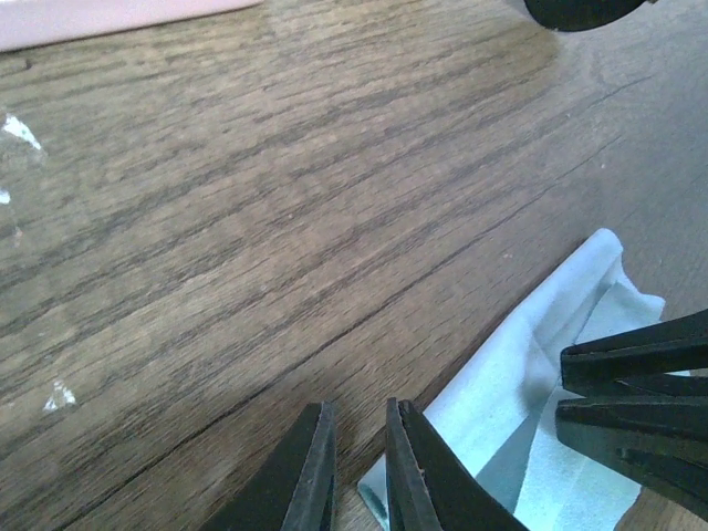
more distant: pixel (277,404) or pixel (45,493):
Pixel (277,404)
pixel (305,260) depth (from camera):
12.1 cm
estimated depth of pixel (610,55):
23.3 cm
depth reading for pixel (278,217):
12.2 cm
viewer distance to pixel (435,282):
13.5 cm
